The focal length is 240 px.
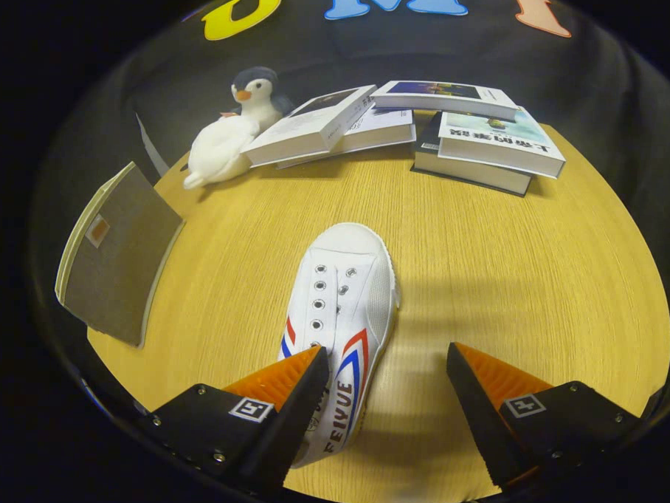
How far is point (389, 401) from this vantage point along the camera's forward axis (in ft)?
0.51

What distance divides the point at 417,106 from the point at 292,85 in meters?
0.43

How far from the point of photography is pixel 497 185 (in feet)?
0.82

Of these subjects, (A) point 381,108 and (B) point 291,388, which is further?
(A) point 381,108

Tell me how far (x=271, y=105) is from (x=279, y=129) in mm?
132

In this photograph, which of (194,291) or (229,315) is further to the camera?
(194,291)

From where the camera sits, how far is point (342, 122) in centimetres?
30.5

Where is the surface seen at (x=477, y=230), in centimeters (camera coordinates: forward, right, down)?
(22.3, 14.8, -2.6)

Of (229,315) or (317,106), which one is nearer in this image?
(229,315)

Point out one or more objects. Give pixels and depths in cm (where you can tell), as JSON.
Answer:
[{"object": "canvas shoe", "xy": [343, 306], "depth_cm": 17.3}, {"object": "plush penguin", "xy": [236, 128], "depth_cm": 35.9}, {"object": "desk", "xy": [498, 276], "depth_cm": 18.6}, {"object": "box lid", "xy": [114, 265]}]

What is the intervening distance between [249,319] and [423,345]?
17.5 centimetres

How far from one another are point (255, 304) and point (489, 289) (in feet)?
0.77

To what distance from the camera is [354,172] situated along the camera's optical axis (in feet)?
1.10

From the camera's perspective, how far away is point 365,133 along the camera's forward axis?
300 millimetres

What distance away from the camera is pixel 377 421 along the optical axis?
0.15 m

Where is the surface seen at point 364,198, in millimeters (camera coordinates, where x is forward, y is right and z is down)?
(296, 35, -77)

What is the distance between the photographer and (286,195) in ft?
1.13

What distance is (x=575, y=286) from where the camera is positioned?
0.15 metres
